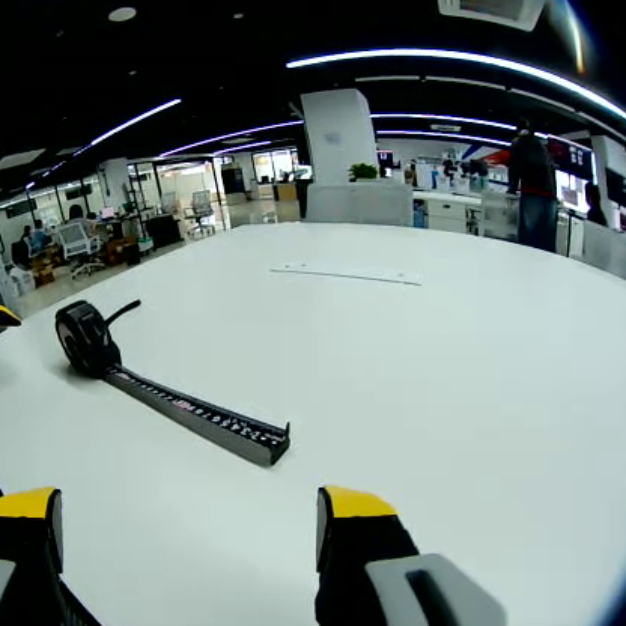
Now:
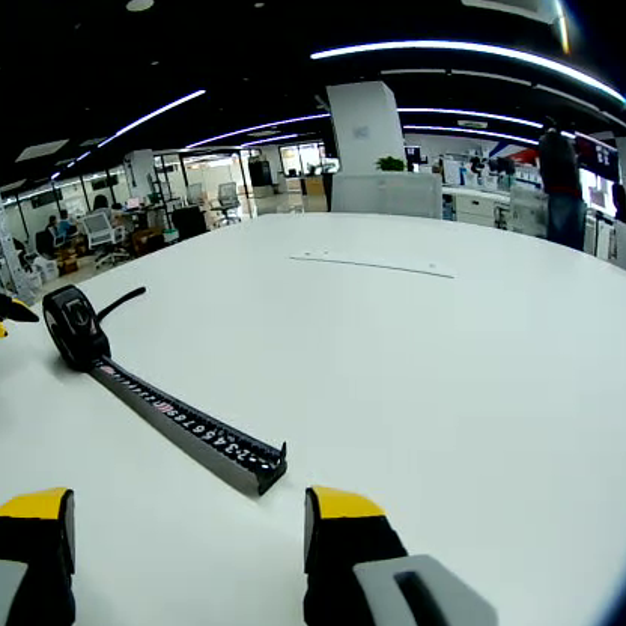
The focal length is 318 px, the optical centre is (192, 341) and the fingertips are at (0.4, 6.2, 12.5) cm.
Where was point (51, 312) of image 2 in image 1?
[67, 325]
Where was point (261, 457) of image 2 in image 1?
[270, 435]
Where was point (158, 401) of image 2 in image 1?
[176, 399]
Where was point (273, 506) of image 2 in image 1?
[282, 470]
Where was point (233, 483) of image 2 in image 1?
[249, 457]
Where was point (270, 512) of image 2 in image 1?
[281, 476]
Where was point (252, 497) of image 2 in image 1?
[264, 466]
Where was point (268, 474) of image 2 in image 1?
[277, 448]
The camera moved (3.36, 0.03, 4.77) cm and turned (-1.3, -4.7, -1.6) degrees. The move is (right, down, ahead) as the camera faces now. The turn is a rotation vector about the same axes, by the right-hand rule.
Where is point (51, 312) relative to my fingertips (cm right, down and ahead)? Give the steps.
Same point in image 1: (67, 325)
Lens distortion: small
With the camera's turn undone = (67, 325) rotated by (1.3, 4.7, 1.6) degrees = (97, 315)
Parallax in x = 97 − 51 = 46 px
Pixels from centre = 97 − 192 = -95 px
Depth = (focal length × move right − pixels from centre × move ahead) / parallax = (318 × 3.36 − (-95) × 4.77) / 46 = (1068.48 − (-453.15)) / 46 = 1521.63 / 46 = 33.1 cm
Right of the camera ≈ -15.7 cm
Down from the camera ≈ -3.2 cm
Offset = (right, down, depth) − fingertips = (-15.7, -3.2, 33.1) − (0.4, 6.2, 12.5) = (-16.1, -9.4, 20.6) cm
Between the fingers? no
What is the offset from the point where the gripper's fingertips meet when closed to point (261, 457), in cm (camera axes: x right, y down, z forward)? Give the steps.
Same point in image 1: (270, 435)
Lens distortion: small
With the camera's turn undone = (270, 435) rotated by (1.3, 4.7, 1.6) degrees = (295, 432)
Parallax in x = 295 − 261 = 34 px
Pixels from centre = 295 − 192 = 103 px
Depth = (focal length × move right − pixels from centre × move ahead) / parallax = (318 × 3.36 − 103 × 4.77) / 34 = (1068.48 − 491.31) / 34 = 577.17 / 34 = 17.0 cm
Right of the camera ≈ 3.9 cm
Down from the camera ≈ 6.6 cm
Offset = (right, down, depth) − fingertips = (3.9, 6.6, 17.0) − (0.4, 6.2, 12.5) = (3.5, 0.4, 4.5) cm
Between the fingers? no
